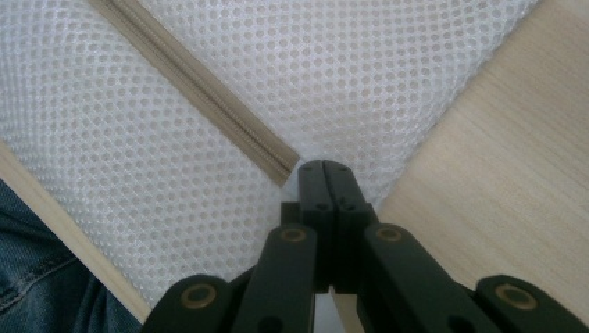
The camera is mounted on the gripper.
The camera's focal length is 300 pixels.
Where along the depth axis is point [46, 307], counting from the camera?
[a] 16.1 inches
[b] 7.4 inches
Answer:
b
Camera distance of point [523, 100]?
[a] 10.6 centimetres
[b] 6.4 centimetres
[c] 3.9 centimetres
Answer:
a
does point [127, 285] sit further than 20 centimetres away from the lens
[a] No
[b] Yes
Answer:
a
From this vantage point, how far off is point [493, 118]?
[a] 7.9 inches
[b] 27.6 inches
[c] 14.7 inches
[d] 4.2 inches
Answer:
d
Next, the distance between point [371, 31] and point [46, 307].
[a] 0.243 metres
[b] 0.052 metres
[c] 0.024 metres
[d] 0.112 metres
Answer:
a
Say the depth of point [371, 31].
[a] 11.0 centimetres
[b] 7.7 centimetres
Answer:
a
